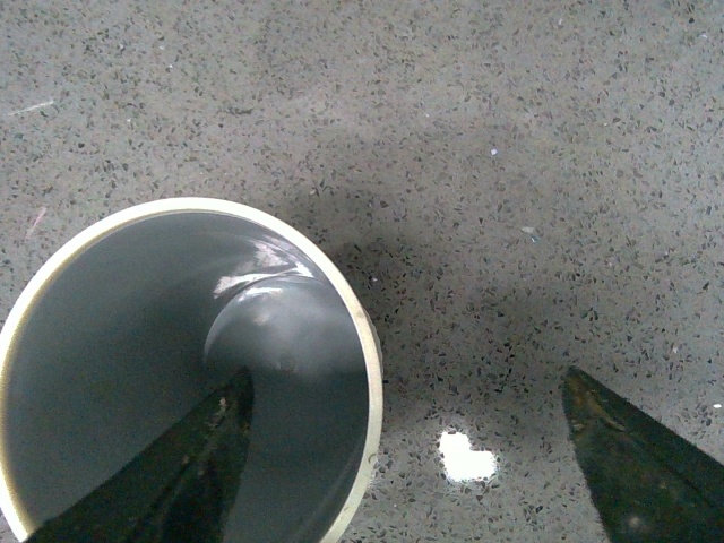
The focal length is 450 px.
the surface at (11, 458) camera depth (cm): 8.9
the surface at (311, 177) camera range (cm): 18.9
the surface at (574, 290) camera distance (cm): 17.5
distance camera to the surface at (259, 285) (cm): 17.5
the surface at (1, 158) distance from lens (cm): 20.1
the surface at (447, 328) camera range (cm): 17.7
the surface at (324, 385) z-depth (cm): 17.4
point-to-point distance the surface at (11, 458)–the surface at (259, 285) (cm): 9.7
